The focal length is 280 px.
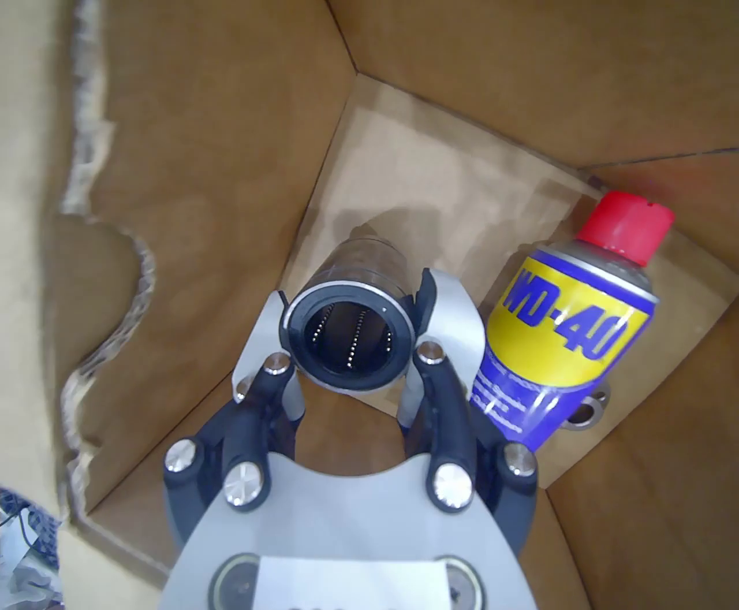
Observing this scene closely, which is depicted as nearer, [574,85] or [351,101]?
[574,85]

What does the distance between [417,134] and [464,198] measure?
0.048 metres

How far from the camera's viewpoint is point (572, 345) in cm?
11.3

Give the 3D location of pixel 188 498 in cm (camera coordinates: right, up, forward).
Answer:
(-3.9, -4.8, 6.1)

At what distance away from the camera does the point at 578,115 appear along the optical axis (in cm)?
9.7

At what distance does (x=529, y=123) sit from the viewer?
0.123 metres

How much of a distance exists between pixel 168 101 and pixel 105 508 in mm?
160

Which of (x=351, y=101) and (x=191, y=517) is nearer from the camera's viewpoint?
(x=191, y=517)

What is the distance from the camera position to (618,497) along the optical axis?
0.168 metres

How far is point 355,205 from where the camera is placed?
0.598ft

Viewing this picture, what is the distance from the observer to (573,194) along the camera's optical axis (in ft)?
0.509

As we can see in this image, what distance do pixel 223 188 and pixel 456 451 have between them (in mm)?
107

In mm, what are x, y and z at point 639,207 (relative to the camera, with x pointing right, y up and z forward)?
(122, 36, 106)

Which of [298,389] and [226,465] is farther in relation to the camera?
[298,389]

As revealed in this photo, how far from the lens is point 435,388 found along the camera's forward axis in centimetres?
7.7

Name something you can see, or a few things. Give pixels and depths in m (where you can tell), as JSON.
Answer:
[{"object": "red cap", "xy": [626, 222], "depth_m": 0.110}, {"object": "linear bearing", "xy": [355, 271], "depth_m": 0.102}, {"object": "open cardboard box", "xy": [189, 144], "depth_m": 0.073}, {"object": "small metal ring", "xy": [589, 413]}, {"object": "box floor", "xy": [415, 191], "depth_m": 0.173}]

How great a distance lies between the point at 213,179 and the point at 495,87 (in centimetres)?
11.6

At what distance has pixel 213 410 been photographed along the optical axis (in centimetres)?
17.0
